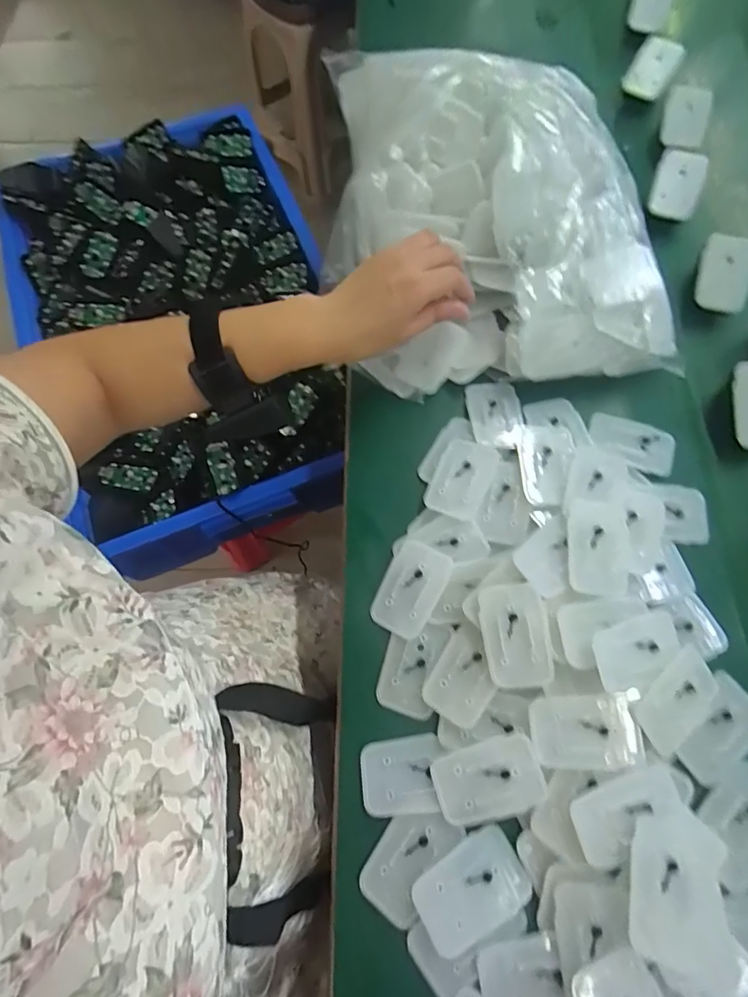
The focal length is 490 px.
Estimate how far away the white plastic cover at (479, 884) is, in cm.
30.3
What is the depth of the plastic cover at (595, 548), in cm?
35.7
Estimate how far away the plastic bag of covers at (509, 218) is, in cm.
41.9
